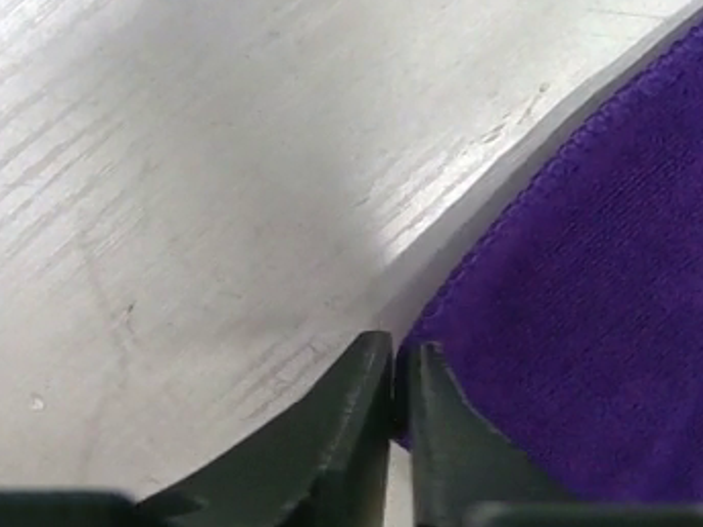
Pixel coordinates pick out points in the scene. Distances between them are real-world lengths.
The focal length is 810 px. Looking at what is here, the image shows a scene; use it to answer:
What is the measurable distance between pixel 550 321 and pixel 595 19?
0.202ft

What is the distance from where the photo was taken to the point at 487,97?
0.491ft

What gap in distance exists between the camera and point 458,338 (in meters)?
0.165

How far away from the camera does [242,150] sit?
14.9 cm

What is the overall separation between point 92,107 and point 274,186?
34 millimetres

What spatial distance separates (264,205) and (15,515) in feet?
0.394

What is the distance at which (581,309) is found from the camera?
0.167m

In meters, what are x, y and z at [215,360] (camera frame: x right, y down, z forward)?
(-0.027, 0.019, 0.164)

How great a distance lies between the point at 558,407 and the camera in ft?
0.572

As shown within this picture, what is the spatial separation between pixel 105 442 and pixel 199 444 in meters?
0.019

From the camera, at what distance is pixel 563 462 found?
17.9 centimetres

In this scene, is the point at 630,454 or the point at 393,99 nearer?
the point at 393,99

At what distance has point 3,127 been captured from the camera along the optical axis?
0.470 ft

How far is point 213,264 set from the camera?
0.156 m

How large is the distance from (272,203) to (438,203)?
0.032 meters

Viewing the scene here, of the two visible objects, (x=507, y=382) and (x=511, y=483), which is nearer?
(x=511, y=483)

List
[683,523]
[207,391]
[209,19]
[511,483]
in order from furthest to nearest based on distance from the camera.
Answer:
[207,391], [209,19], [511,483], [683,523]

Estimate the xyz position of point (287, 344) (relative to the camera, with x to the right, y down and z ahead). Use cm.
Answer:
(-1.3, 1.6, 16.4)

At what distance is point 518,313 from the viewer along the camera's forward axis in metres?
0.165

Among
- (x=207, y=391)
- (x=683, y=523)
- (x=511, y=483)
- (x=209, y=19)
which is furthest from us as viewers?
(x=207, y=391)

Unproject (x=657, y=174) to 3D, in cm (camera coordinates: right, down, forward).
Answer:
(6.2, -1.8, 15.8)

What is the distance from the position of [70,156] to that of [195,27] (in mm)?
32

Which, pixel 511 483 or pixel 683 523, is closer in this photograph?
pixel 683 523
